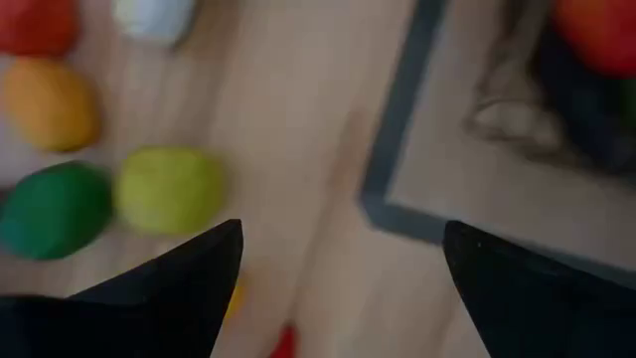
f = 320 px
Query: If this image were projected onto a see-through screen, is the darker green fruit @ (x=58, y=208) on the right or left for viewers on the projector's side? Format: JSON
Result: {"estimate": "left"}
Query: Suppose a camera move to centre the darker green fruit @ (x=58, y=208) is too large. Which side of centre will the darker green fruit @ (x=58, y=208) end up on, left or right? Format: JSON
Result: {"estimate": "right"}
